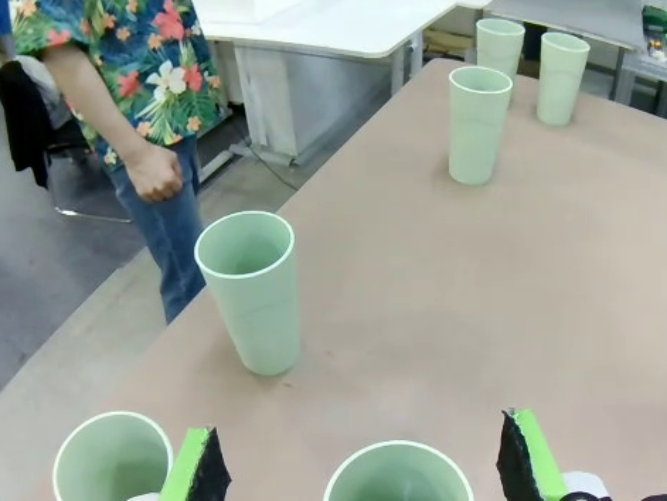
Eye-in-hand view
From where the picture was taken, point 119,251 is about 2090 mm away.
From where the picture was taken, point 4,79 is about 1836 mm away.
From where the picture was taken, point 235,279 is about 414 mm away.
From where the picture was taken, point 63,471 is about 291 mm away.
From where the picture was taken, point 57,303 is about 1885 mm away.
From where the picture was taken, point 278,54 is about 2171 mm away.
